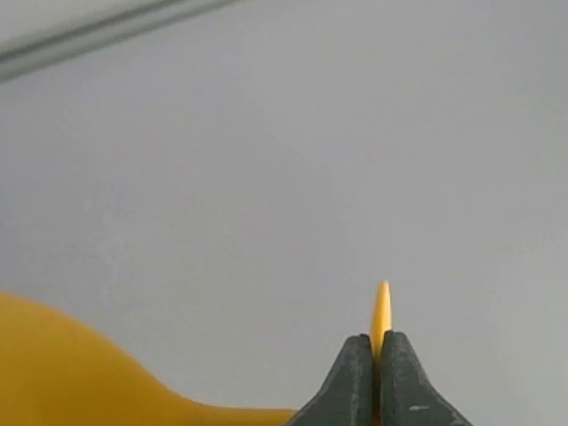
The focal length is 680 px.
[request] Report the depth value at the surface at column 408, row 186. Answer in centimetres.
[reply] 76.2 centimetres
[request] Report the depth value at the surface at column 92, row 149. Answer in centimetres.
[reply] 77.2 centimetres
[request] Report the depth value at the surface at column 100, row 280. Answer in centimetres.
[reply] 76.5 centimetres
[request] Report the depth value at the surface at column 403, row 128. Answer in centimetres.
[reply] 76.6 centimetres
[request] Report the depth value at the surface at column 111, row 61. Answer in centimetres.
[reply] 77.7 centimetres
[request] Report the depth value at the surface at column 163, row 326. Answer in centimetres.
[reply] 76.0 centimetres
